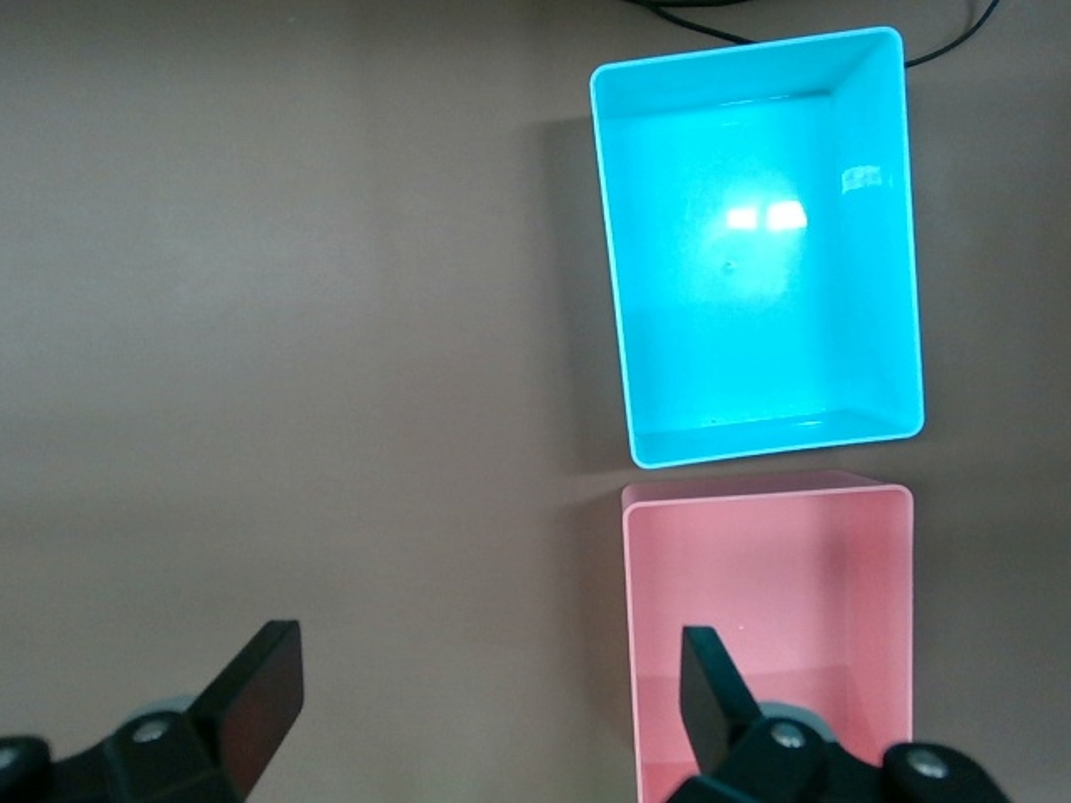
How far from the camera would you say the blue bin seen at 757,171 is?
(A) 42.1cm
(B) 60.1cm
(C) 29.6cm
B
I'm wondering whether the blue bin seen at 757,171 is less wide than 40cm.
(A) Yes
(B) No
A
